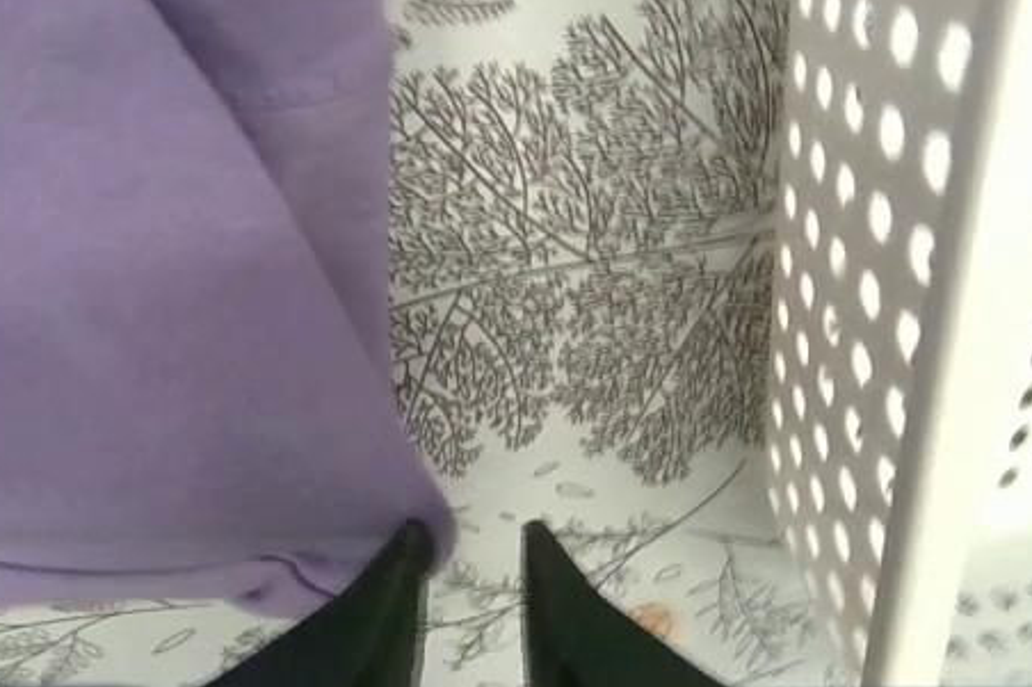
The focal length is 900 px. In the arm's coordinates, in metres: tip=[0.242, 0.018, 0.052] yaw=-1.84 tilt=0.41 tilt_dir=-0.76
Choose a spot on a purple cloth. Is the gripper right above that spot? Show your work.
Purple cloth: at (71, 106)
Where the gripper would land: (432, 416)
Gap right in the picture ≈ -0.056 m
Gap up in the picture ≈ 0.067 m
Picture right, in the arm's axes = (cos(yaw), sin(yaw)) = (cos(-1.84), sin(-1.84)) = (-0.266, -0.964)
Picture up, in the arm's axes = (-sin(yaw), cos(yaw)) = (0.964, -0.266)
Move = gap right × picture right + gap up × picture up = -0.056 × (-0.266, -0.964) + 0.067 × (0.964, -0.266) = (0.079, 0.036) m
Goal = tip + move = (0.242, 0.018) + (0.079, 0.036) = (0.321, 0.054) m
Distance to move = √(0.079² + 0.036²) = 0.087 m
Lined up (within 0.02 m)? 0.087 ≥ 0.02, so no
